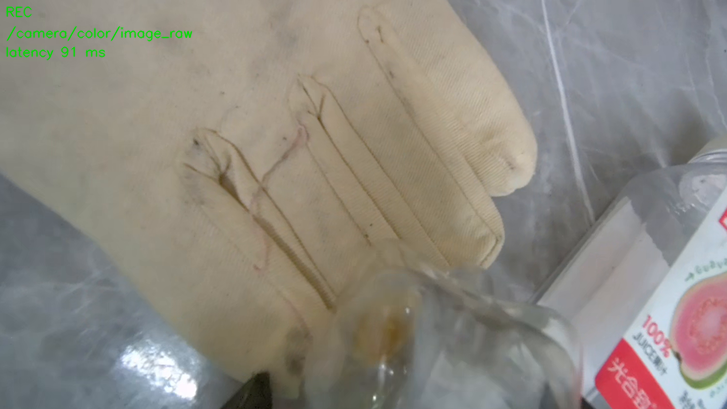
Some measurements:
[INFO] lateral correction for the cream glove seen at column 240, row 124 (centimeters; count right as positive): -5.0
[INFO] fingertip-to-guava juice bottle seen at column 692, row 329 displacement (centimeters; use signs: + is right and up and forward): (9.6, 0.5, 2.0)
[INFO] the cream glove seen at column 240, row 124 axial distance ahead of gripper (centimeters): 3.9
